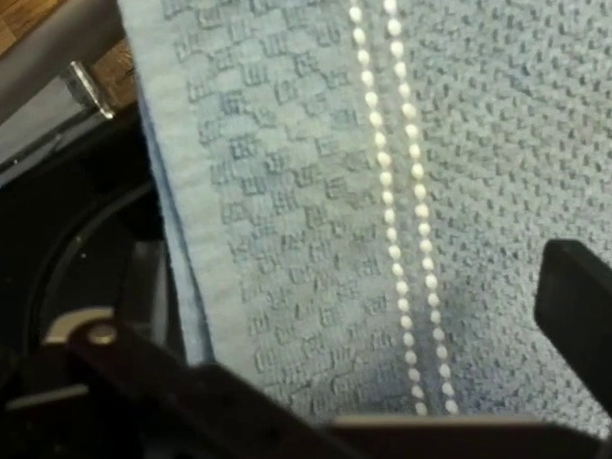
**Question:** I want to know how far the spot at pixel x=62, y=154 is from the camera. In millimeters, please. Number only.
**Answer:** 189

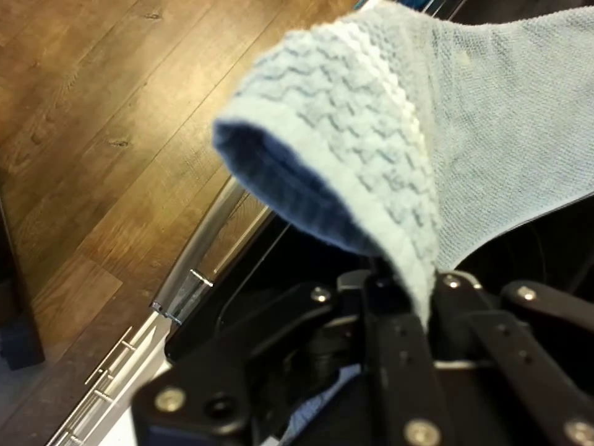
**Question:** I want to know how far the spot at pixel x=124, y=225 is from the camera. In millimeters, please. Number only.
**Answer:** 1248

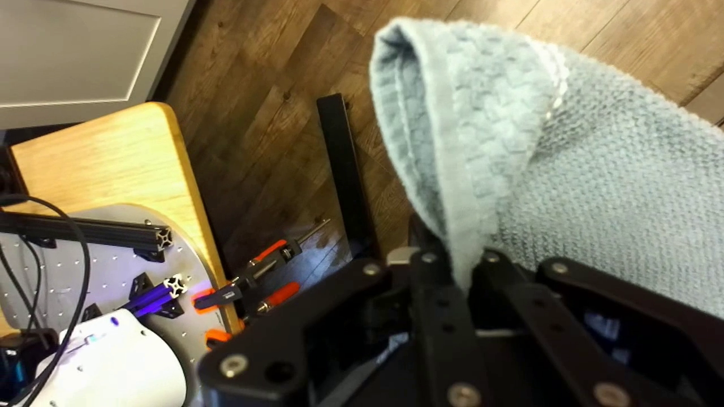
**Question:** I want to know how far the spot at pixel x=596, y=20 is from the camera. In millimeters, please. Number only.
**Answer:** 940

